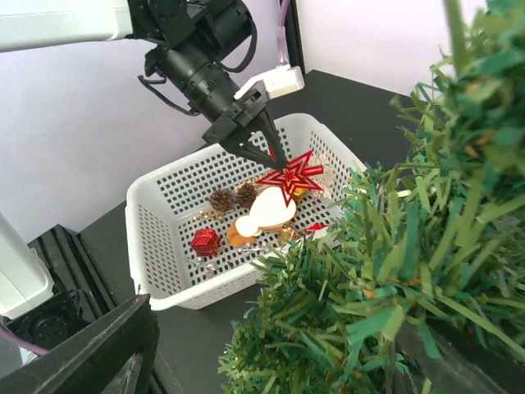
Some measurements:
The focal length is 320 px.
In image terms, the vertical direction the star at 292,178 must move to reach the red gift box at 205,244 is down.
For the star to get to the red gift box at 205,244, it must be dragged across the image to the left.
